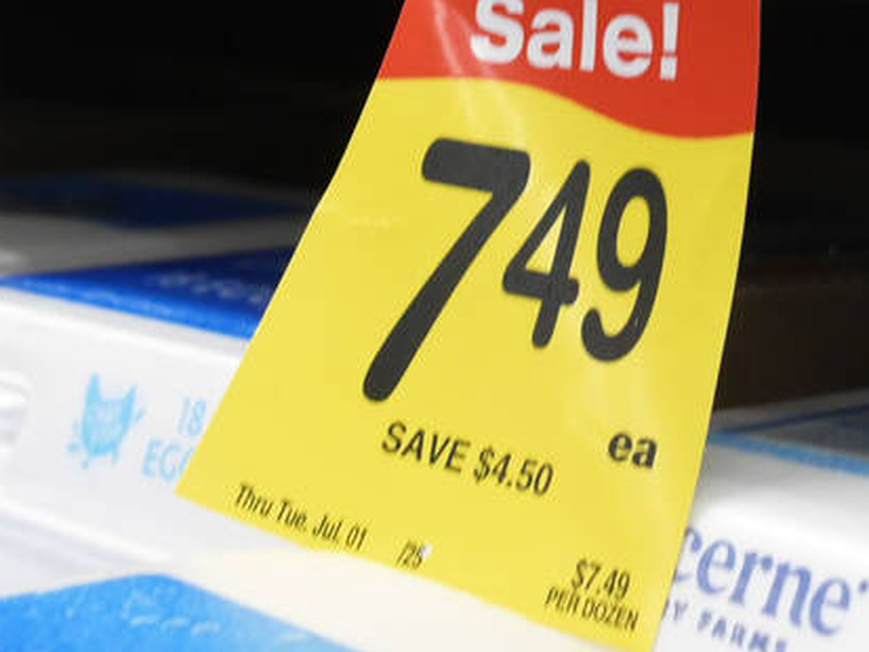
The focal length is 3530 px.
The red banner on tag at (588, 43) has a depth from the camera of 58.2 cm.
